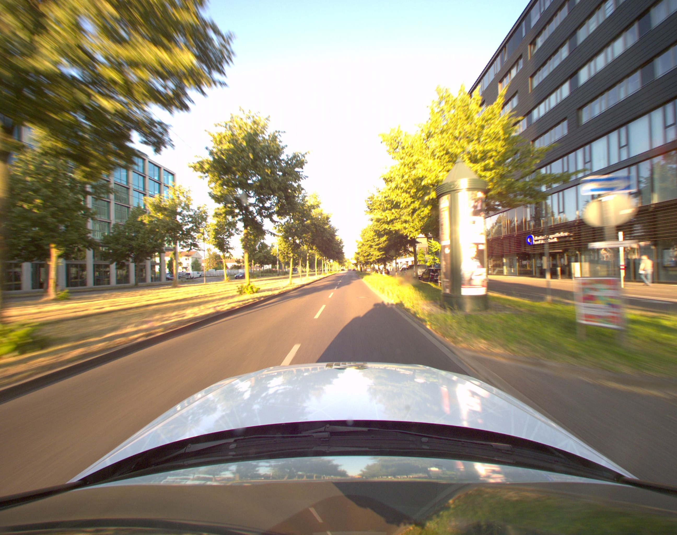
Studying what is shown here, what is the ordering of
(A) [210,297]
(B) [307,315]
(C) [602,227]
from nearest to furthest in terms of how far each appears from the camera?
(B) [307,315] < (A) [210,297] < (C) [602,227]

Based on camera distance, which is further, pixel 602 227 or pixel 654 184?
pixel 602 227

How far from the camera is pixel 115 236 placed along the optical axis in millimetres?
32575

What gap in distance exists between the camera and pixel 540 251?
79.0 feet

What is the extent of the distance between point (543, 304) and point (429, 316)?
5166 millimetres

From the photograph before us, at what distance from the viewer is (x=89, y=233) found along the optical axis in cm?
2527

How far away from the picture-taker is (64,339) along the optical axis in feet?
15.9

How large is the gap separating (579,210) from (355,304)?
22941mm

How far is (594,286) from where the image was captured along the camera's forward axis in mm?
15826

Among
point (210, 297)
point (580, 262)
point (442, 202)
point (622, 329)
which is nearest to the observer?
point (622, 329)

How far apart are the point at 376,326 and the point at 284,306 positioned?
5.18 metres

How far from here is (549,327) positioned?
209 inches

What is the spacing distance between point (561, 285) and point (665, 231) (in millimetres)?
6077

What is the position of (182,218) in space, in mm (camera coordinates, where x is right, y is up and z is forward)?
(-15464, 4537, 24422)

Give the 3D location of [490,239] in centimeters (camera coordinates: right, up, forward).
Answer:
(1995, 352, 3428)

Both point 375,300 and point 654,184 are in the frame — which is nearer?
point 375,300

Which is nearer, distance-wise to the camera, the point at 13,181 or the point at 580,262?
the point at 13,181

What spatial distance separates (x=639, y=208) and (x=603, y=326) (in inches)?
734

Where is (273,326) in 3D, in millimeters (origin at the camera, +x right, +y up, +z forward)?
(-1894, -1613, 6877)

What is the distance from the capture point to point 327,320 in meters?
7.62

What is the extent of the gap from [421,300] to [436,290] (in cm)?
589

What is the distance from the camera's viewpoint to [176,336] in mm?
5964

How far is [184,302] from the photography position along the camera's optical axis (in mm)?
12085
